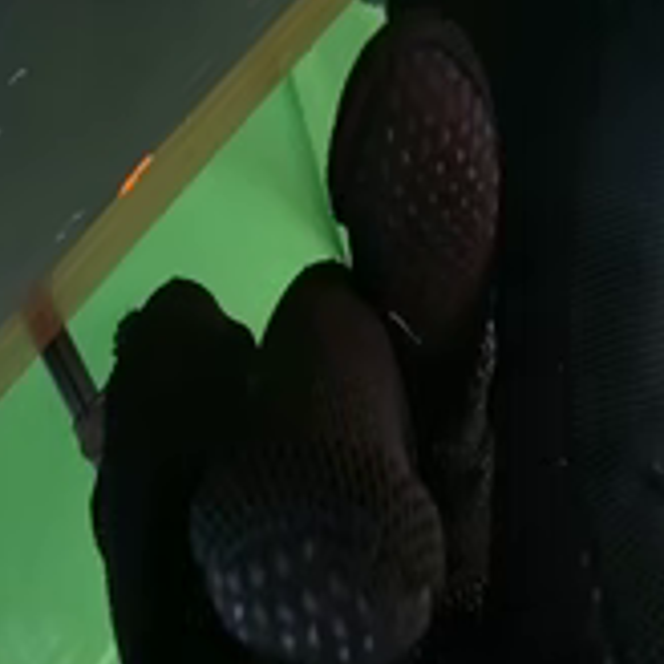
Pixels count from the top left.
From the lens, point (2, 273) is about 0.221 m away.
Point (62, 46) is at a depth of 0.150 m.
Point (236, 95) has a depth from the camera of 0.338 m.
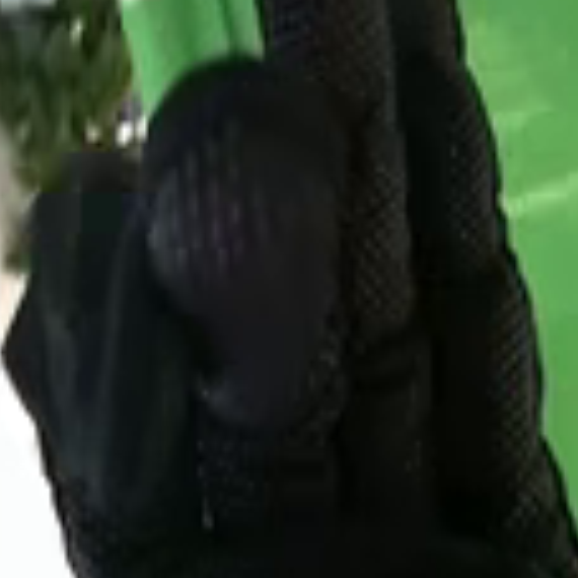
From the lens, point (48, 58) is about 2.768 m away.
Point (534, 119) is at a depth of 1.234 m.
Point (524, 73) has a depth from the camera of 1.223 m.
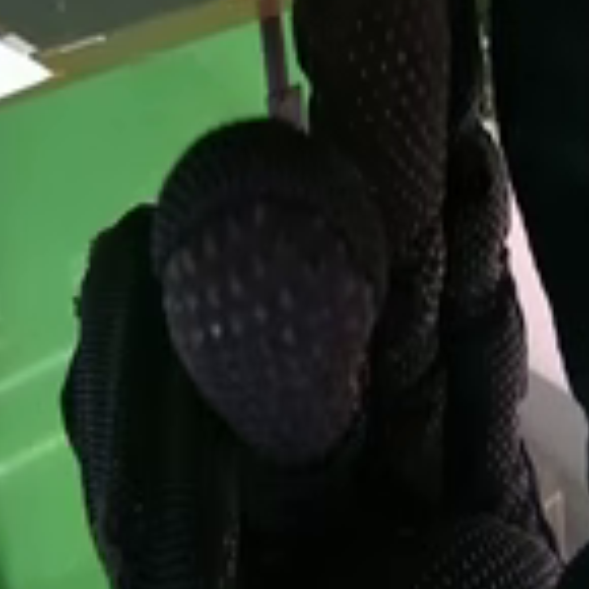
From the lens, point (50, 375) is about 1.236 m away.
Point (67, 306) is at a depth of 1.230 m.
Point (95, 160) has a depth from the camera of 1.203 m.
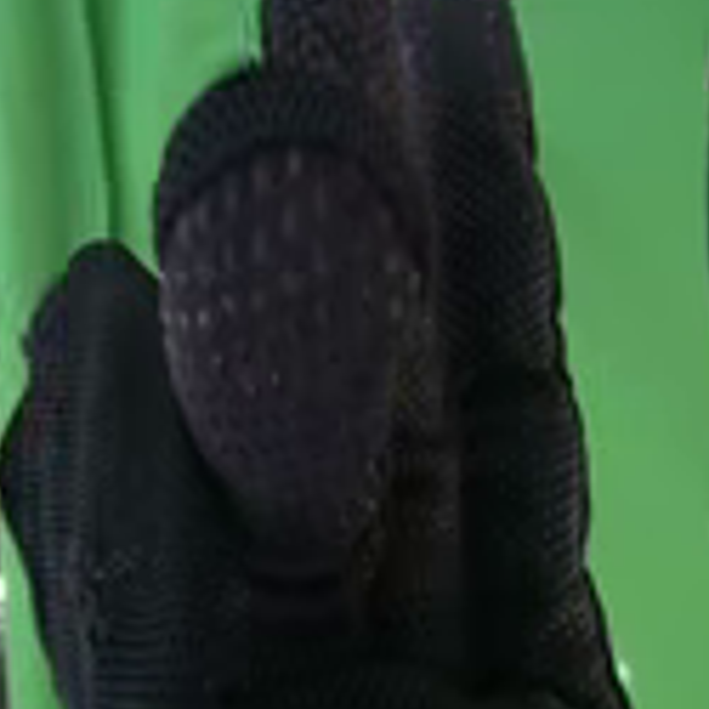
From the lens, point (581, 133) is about 1.084 m away.
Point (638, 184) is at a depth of 1.086 m.
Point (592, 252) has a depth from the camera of 1.090 m.
